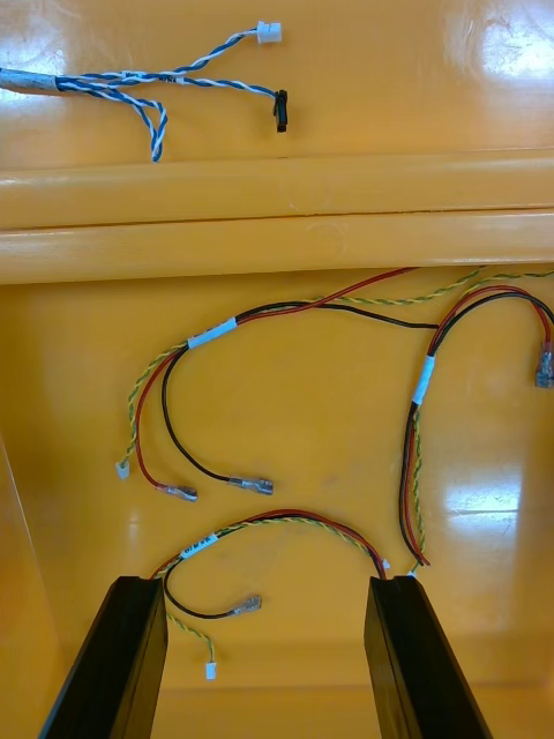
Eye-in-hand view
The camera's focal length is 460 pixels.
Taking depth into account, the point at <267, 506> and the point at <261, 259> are 14.7cm apart.
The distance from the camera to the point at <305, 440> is 22.2cm.
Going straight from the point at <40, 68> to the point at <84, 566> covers 23.6cm.
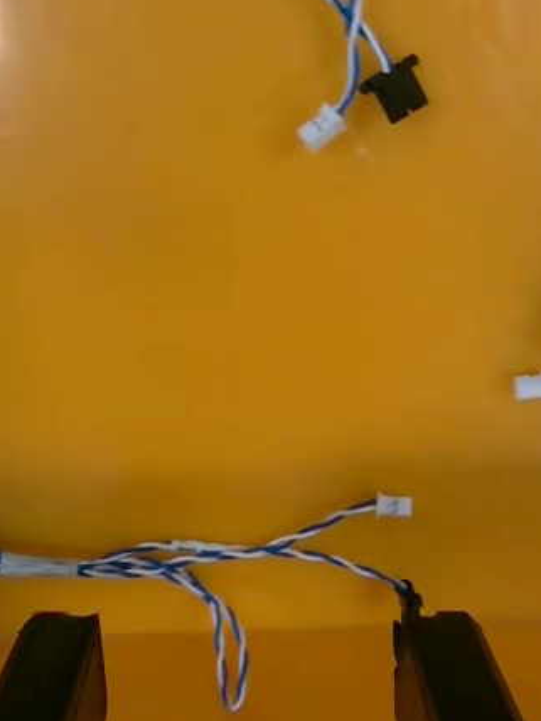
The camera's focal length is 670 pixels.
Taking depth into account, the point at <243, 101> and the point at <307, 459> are 8.3cm apart.
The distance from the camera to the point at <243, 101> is 13.2cm.
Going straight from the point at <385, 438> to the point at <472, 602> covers 5.4cm.
